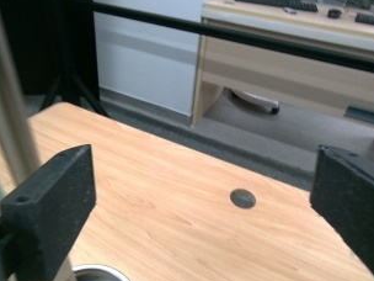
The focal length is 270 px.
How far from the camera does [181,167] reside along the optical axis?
568 millimetres

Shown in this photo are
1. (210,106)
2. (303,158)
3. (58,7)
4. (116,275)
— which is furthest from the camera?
(210,106)

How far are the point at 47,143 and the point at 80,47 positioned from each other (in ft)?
3.894

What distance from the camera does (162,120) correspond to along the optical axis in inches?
71.63

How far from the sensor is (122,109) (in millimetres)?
1890

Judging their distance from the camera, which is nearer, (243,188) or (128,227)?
(128,227)

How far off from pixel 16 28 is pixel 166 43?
907 mm

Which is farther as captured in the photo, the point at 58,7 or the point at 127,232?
the point at 58,7

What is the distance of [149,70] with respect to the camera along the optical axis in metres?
1.686

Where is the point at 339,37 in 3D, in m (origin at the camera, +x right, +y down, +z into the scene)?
(0.661, -0.444, 1.165)

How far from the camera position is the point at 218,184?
21.20 inches

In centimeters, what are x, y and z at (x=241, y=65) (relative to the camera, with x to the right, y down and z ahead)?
(29.0, -39.6, 142.8)

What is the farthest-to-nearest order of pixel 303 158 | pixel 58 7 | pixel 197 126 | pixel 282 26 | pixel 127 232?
1. pixel 197 126
2. pixel 303 158
3. pixel 58 7
4. pixel 282 26
5. pixel 127 232

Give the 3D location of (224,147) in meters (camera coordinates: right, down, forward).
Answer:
(0.228, 0.041, 1.643)

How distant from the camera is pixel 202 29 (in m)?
1.089

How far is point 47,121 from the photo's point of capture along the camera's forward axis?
658 millimetres

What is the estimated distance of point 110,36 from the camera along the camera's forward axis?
1671 millimetres

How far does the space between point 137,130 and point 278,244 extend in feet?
1.319

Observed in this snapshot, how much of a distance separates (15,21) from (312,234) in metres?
1.842

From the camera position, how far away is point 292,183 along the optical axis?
1452mm

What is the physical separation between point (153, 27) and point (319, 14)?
2.874 feet

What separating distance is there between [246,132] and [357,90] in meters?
0.689

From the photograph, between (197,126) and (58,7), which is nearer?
(58,7)
